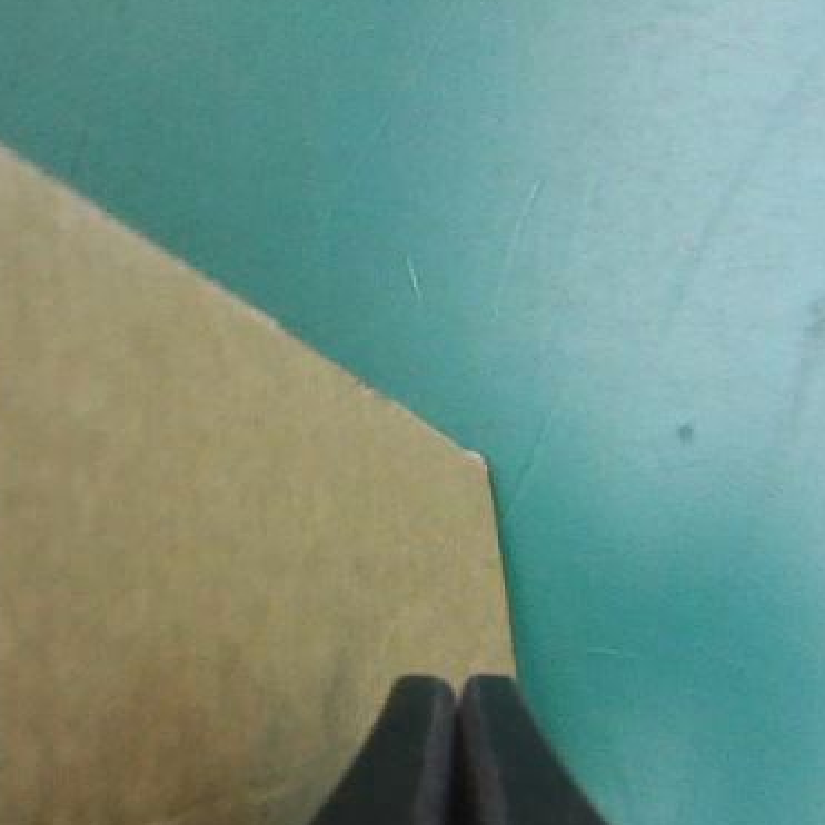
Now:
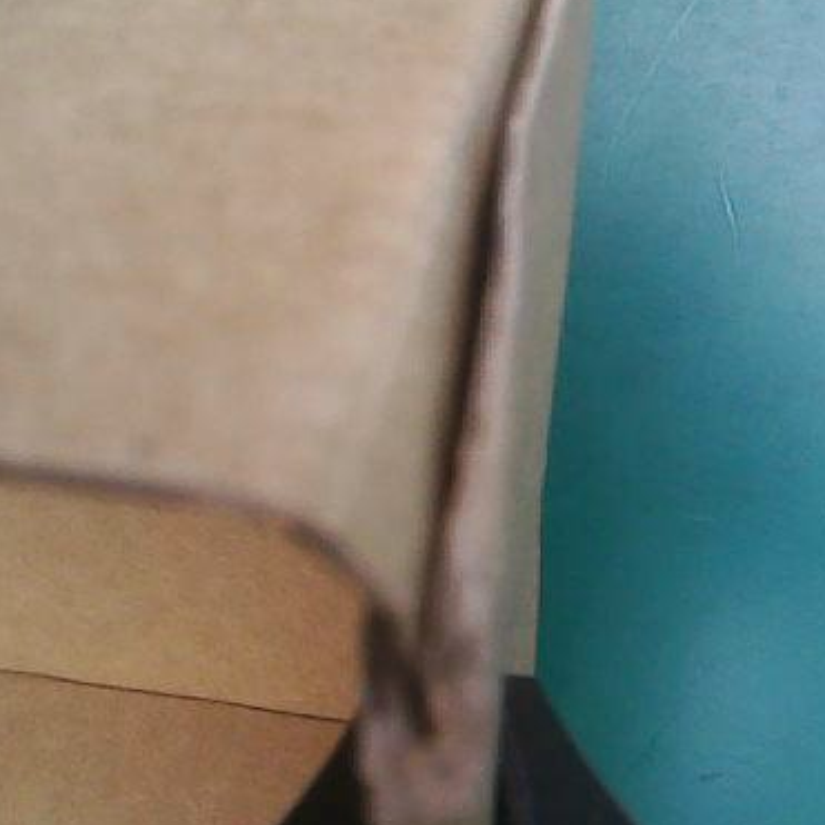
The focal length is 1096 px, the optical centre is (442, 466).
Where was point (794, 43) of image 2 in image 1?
[466, 150]
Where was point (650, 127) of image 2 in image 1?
[356, 212]
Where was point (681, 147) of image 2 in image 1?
[380, 229]
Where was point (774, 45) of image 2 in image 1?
[451, 151]
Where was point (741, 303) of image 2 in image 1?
[426, 357]
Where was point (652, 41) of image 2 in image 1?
[358, 144]
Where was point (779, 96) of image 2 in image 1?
[455, 191]
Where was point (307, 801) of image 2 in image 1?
on the gripper
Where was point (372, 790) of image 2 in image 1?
on the gripper
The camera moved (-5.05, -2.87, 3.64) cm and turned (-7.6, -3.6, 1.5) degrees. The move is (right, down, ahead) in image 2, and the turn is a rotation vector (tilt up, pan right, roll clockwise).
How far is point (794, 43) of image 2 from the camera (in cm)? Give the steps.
Same point in image 1: (466, 150)
Lens distortion: small
With the camera's turn undone = (466, 150) rotated by (7.6, 3.6, -1.5) degrees = (527, -18)
Disparity in x = 527 − 794 = -267 px
Pixels from centre = 527 − 442 = 85 px
Depth = (focal length × move right − pixels from centre × move ahead) ÷ disparity = (1096 × (-5.05) − 85 × 3.64) ÷ (-267) = (-5534.8 − 309.4) ÷ (-267) = -5844.2 ÷ (-267) = 21.9 cm
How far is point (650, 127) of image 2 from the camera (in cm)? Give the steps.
Same point in image 1: (356, 212)
Lens distortion: small
With the camera's turn undone = (356, 212) rotated by (7.6, 3.6, -1.5) degrees = (414, 56)
Disparity in x = 414 − 650 = -236 px
Pixels from centre = 414 − 442 = -28 px
Depth = (focal length × move right − pixels from centre × move ahead) ÷ disparity = (1096 × (-5.05) − (-28) × 3.64) ÷ (-236) = (-5534.8 − (-101.92)) ÷ (-236) = -5432.88 ÷ (-236) = 23.0 cm
